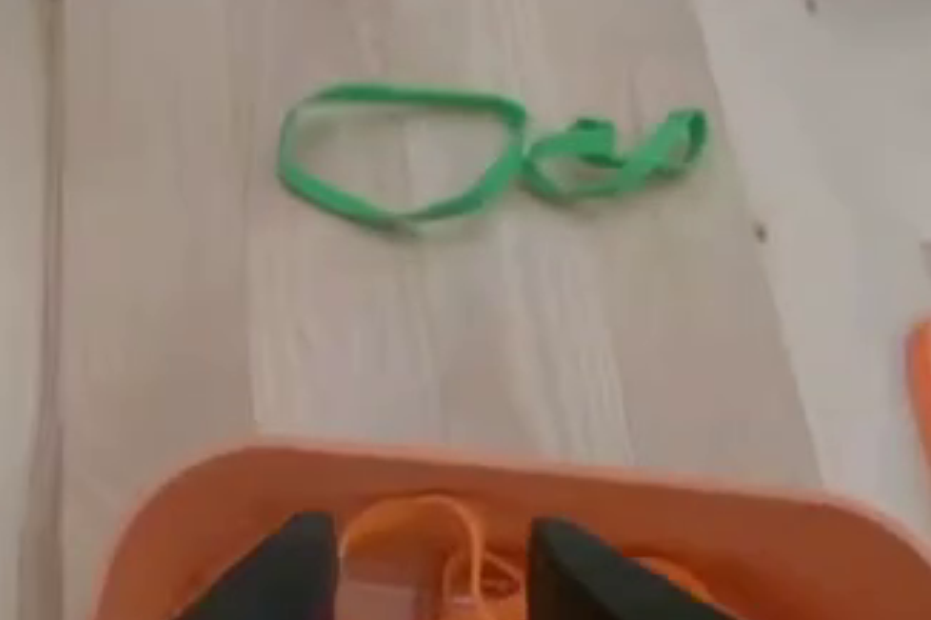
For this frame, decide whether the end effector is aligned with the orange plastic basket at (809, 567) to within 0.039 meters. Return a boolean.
False

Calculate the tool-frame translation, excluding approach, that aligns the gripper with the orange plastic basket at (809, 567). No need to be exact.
8 centimeters to the right, 4 centimeters down

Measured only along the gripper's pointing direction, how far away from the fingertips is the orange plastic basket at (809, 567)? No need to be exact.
6 centimeters

